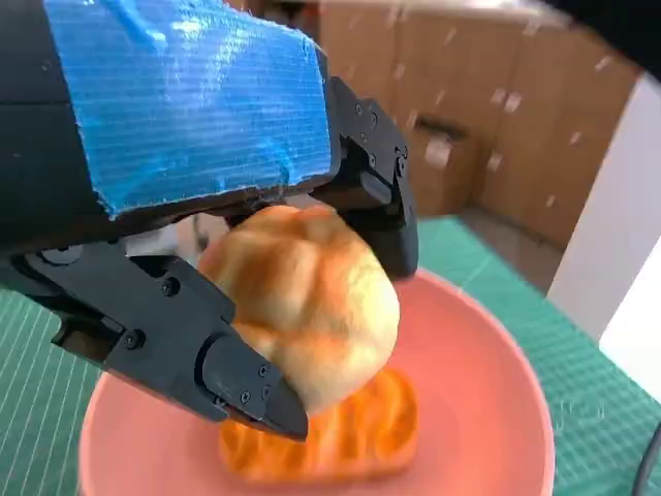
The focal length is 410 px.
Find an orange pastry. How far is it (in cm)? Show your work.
Pixel: (351, 439)
Edges: (234, 473), (418, 410)
Size in the image = sqrt((418 - 234)^2 + (473 - 410)^2) = 194 px
True size: about 9.7 cm
Distance from the camera = focal length * true size / size in the image = 410 * 9.7 / 194 = 20.5 cm
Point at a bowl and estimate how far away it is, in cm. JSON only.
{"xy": [485, 414], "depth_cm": 19.7}
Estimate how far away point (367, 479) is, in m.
0.209
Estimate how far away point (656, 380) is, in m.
0.907
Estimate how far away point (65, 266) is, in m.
0.066
